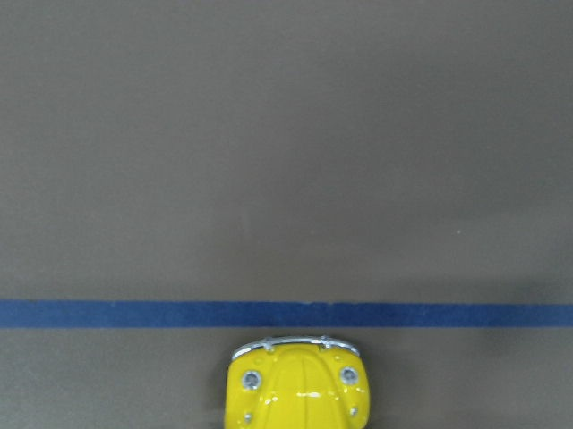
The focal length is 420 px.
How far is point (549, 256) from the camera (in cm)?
15.8
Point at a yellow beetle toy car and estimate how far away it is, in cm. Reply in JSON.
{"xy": [287, 382], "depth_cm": 13.4}
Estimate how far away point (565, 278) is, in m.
0.162
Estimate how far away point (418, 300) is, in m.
0.155
